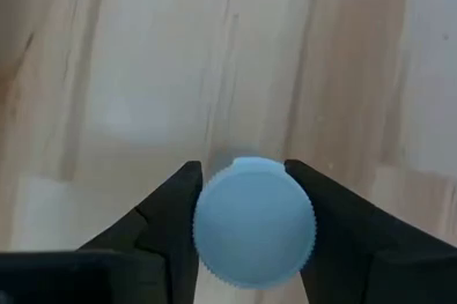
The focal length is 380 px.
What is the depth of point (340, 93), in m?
0.14
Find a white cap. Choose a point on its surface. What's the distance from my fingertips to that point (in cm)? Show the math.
Where the fingertips would meet: pixel (242, 179), depth ≈ 11.0 cm
White cap: pixel (253, 215), depth ≈ 7.6 cm
Ahead = object depth - fingertip depth = 7.6 - 11.0 = -3.4 cm
Right of the fingertips ≈ -0.1 cm
Down from the fingertips ≈ 0.2 cm
Distance = √(ahead² + right² + down²) = √((-3.4)² + (-0.1)² + 0.2²) = 3.4 cm
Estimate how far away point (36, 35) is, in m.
0.14
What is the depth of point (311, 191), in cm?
8.4
